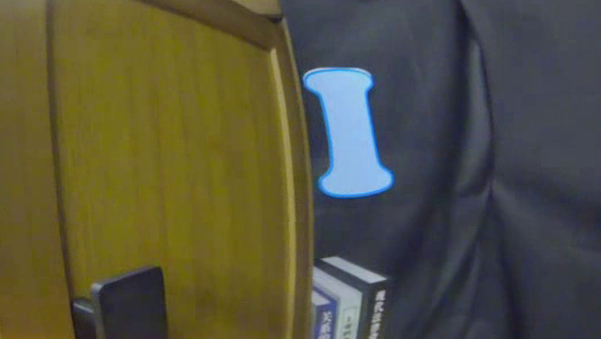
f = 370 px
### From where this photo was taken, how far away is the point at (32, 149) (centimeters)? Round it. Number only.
11

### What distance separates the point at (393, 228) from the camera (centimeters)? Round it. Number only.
79

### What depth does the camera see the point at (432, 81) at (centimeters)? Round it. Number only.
85

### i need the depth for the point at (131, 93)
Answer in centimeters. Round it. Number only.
15

